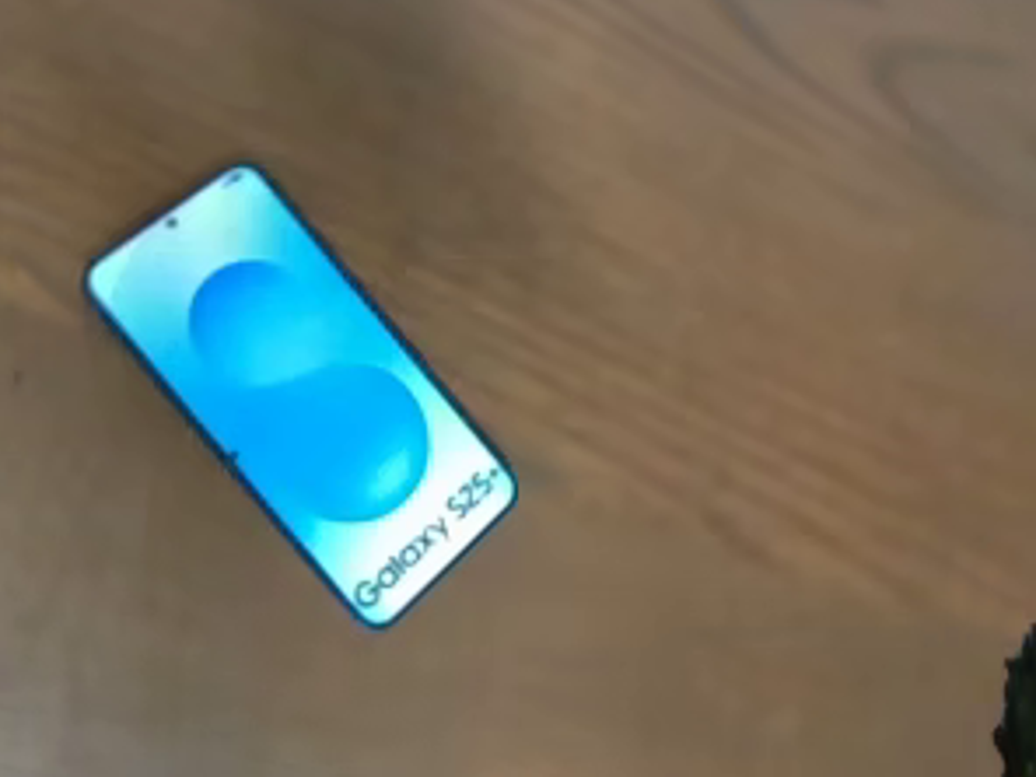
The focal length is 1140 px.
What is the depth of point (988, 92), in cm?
56.7
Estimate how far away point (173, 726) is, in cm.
35.4
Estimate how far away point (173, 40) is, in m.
0.419
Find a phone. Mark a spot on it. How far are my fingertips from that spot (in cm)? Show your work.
Where the fingertips would meet: pixel (458, 674), depth ~ 9.5 cm
Phone: pixel (225, 292), depth ~ 39.2 cm
Forward = object depth - fingertip depth = 39.2 - 9.5 = 29.7 cm
Right of the fingertips ~ -8.3 cm
Down from the fingertips ~ -2.7 cm
Total distance = sqrt(forward**2 + right**2 + down**2) = sqrt(29.7**2 + (-8.3)**2 + (-2.7)**2) = 31.0 cm
